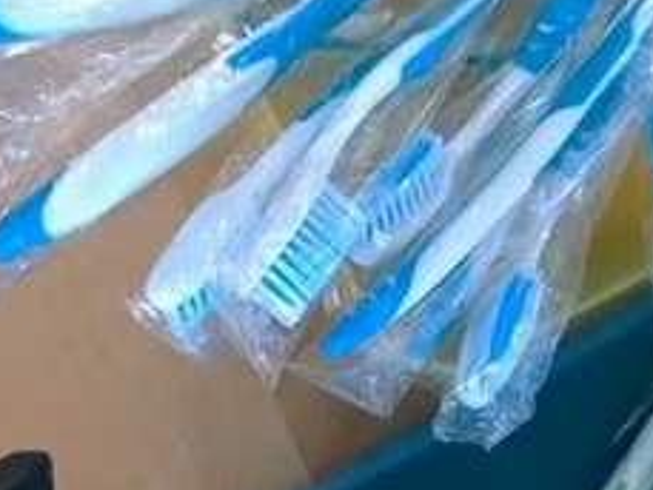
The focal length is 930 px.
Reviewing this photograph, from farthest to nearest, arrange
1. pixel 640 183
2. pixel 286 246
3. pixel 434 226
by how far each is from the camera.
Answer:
pixel 640 183
pixel 434 226
pixel 286 246

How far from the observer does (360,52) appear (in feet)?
0.68

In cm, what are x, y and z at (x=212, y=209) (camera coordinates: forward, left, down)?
(18.6, 2.3, -0.7)

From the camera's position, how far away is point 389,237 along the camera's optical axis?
0.605 feet

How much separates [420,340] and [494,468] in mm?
98

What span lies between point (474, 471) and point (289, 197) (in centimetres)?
12.9

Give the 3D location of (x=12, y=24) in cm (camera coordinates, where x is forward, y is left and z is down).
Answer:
(17.0, 5.6, -3.9)

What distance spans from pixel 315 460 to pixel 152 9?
136 millimetres

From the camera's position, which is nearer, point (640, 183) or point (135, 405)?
point (640, 183)

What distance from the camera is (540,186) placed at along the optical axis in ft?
0.68

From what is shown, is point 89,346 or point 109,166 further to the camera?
point 89,346

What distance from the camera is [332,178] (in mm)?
185

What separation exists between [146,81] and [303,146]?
0.109ft

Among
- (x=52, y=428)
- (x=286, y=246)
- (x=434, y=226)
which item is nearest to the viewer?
(x=286, y=246)

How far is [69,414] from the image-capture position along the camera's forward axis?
255mm

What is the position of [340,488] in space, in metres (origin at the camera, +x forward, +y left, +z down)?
(0.257, -0.004, 0.069)

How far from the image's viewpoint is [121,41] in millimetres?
183

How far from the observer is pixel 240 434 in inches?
10.31

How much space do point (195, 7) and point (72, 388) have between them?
0.12 m

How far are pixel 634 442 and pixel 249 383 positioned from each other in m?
0.12

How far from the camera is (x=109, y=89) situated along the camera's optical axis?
0.18 m

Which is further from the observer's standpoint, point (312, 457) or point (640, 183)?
point (312, 457)

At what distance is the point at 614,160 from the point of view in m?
0.22
